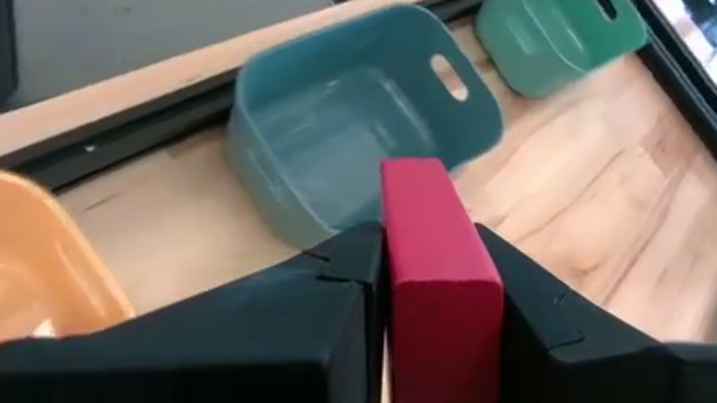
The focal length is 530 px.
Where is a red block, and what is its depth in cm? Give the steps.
Pixel: (438, 288)
Opposite edges: (391, 304), (503, 299)
Apparent size = √((503 − 391)² + (304 − 299)²) = 112 px
Real size ≈ 1.6 cm
Distance from the camera = focal length × real size / apparent size = 530 × 1.6 / 112 = 7.6 cm
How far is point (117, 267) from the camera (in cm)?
24.0
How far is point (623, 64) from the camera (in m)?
0.552
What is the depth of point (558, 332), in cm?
6.3
